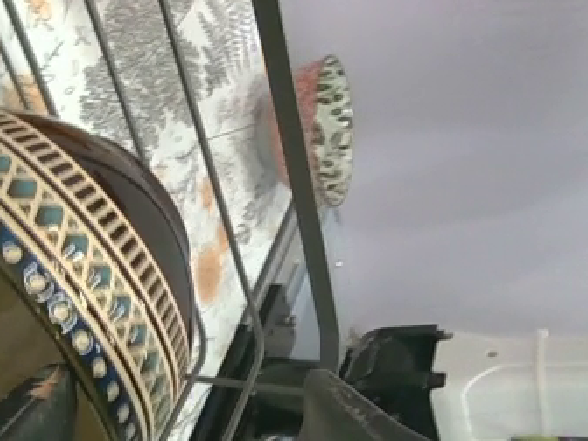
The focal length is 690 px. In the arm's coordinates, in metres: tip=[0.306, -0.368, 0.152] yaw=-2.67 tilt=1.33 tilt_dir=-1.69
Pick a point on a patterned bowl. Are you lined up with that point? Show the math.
Patterned bowl: at (30, 249)
Where the gripper would land if lowered vertically: (161, 382)
Error right in the image ~ -0.034 m
Error up in the image ~ 0.025 m
Image right, in the arm's axes = (cos(yaw), sin(yaw)) = (cos(-2.67), sin(-2.67)) = (-0.891, -0.454)
Image up, in the arm's axes = (-sin(yaw), cos(yaw)) = (0.454, -0.891)
Move = error right * image right + error up * image up = -0.034 * (-0.891, -0.454) + 0.025 * (0.454, -0.891) = (0.042, -0.007) m
Goal = tip + move = (0.306, -0.368) + (0.042, -0.007) = (0.348, -0.375) m
Distance to move = sqrt(0.042**2 + (-0.007)**2) = 0.043 m
Lined up (within 0.02 m)? 0.043 >= 0.02, so no
